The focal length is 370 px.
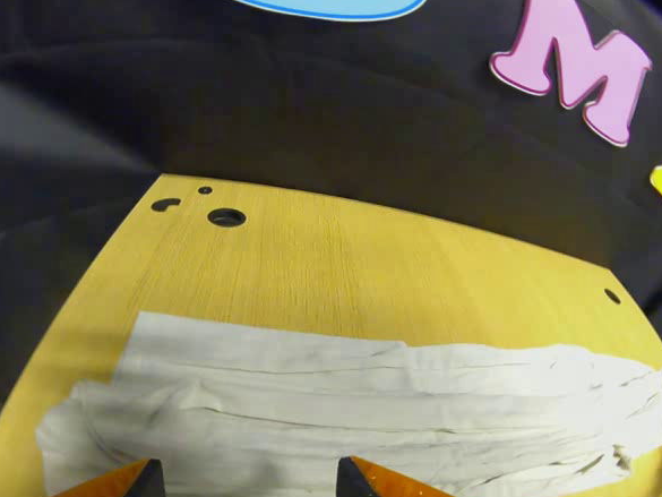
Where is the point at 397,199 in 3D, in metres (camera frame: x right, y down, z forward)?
(0.128, -0.106, 0.677)

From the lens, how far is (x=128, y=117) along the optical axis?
1.566ft

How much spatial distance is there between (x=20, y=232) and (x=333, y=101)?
22.78 inches

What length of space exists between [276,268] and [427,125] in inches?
12.75

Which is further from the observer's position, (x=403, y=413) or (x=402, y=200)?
(x=402, y=200)

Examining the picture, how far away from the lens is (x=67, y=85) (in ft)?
1.267

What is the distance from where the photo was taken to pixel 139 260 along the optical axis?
388mm

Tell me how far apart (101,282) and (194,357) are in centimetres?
16.1

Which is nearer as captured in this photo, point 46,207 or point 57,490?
point 57,490

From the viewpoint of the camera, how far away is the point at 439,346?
0.383 m

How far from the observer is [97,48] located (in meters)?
0.347

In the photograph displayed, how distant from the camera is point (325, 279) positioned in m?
0.449

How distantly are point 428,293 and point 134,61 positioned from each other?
53.7 centimetres

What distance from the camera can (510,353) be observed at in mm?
409

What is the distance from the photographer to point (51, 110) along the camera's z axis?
1.327 feet

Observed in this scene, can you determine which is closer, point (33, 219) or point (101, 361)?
point (101, 361)

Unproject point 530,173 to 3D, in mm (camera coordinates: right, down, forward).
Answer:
(358, -161, 564)

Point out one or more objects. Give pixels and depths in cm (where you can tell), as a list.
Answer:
- wooden table (318,263): 47.7 cm
- gathered waist (646,399)
